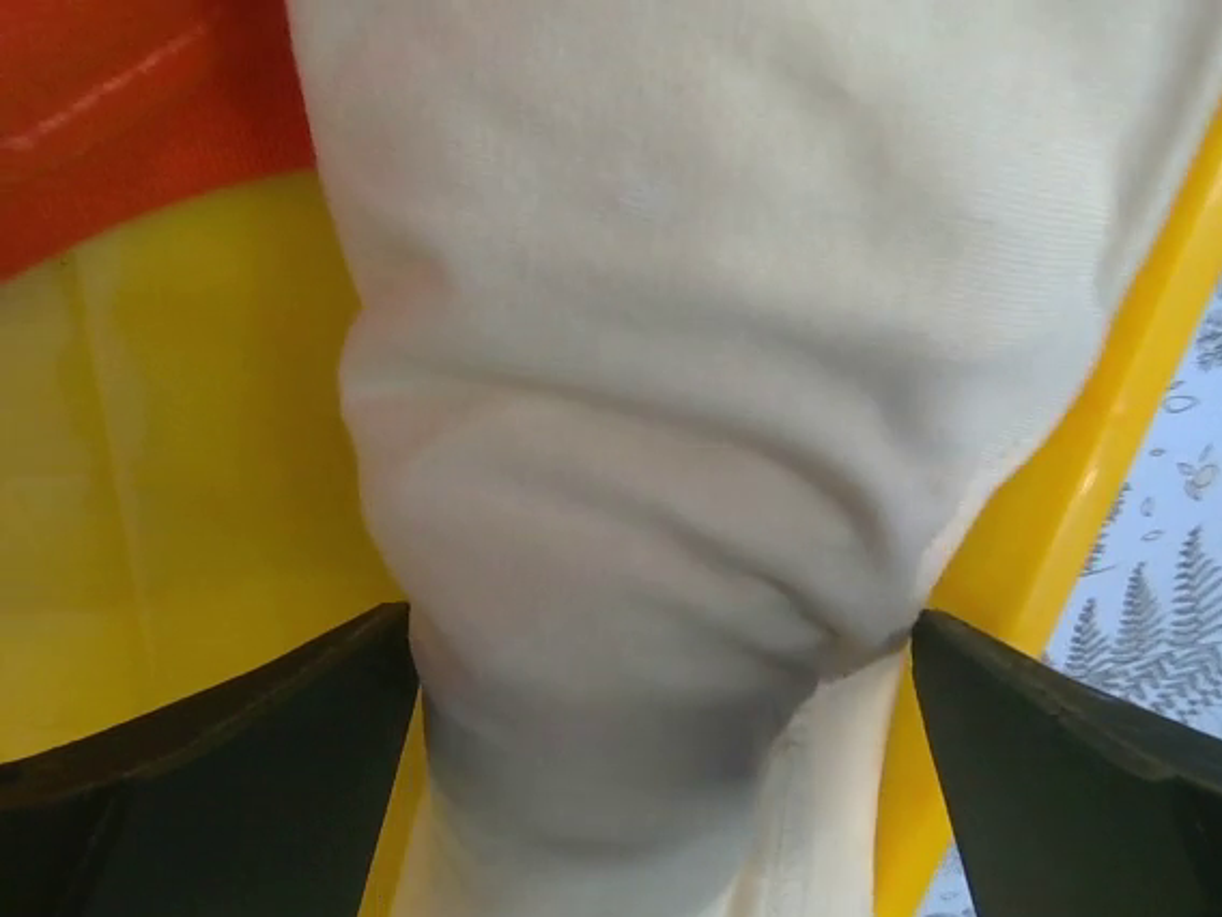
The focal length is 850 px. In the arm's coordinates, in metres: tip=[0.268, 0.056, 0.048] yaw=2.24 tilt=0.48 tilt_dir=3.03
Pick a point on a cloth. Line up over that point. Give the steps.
Cloth: pixel (739, 280)
Going straight down, the gripper lands at: (663, 626)
Error right in the picture ≈ -0.001 m
Error up in the picture ≈ 0.067 m
Picture right, in the arm's axes = (cos(yaw), sin(yaw)) = (cos(2.24), sin(2.24)) = (-0.620, 0.784)
Picture up, in the arm's axes = (-sin(yaw), cos(yaw)) = (-0.784, -0.620)
Move = error right × picture right + error up × picture up = -0.001 × (-0.620, 0.784) + 0.067 × (-0.784, -0.620) = (-0.052, -0.042) m
New position = tip + move = (0.268, 0.056) + (-0.052, -0.042) = (0.216, 0.014) m
Distance to move = √((-0.052)² + (-0.042)²) = 0.067 m
Lined up before moving (within 0.02 m)? 0.067 ≥ 0.02, so no
